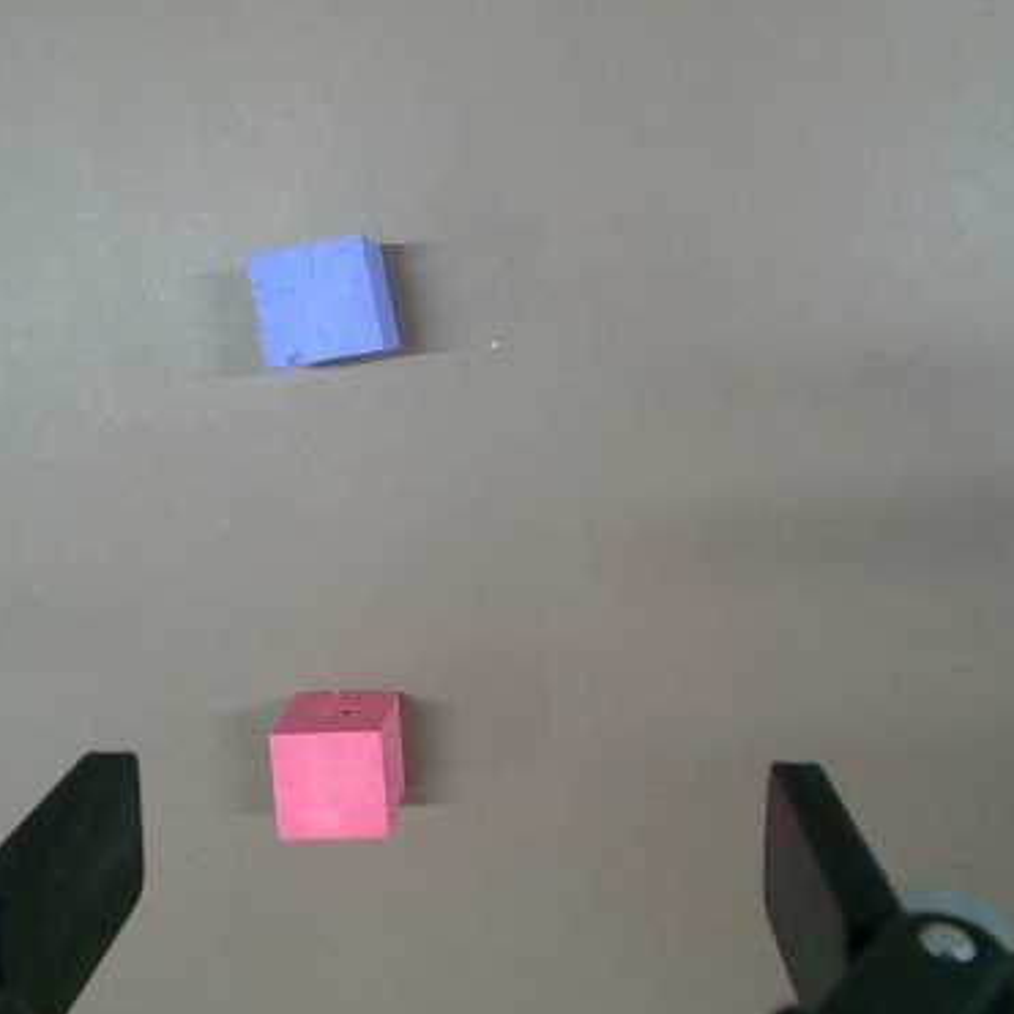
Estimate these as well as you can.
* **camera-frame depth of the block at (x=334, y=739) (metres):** 0.552
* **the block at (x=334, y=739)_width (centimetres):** 7.0
